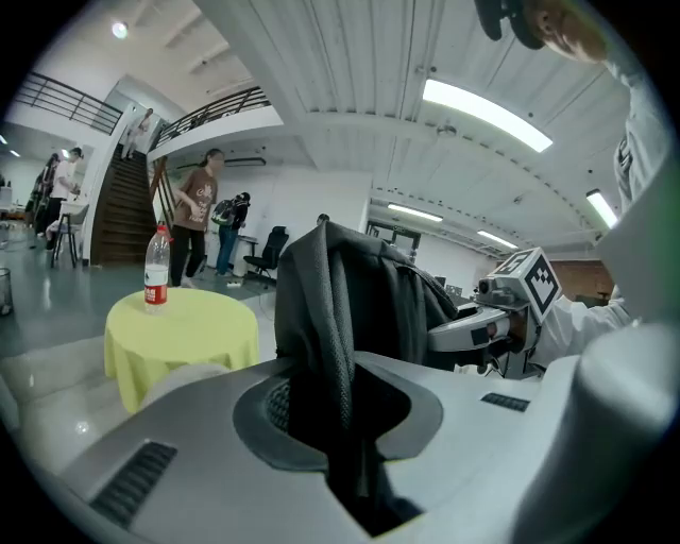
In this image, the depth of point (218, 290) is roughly 6.2 feet.
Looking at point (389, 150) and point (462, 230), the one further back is point (462, 230).
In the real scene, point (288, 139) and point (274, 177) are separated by 3.2 feet, point to point.
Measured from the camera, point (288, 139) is 7.2 feet away.
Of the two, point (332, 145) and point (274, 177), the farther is point (274, 177).
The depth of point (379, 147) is 6.6 feet.
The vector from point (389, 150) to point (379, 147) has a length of 0.5 feet.
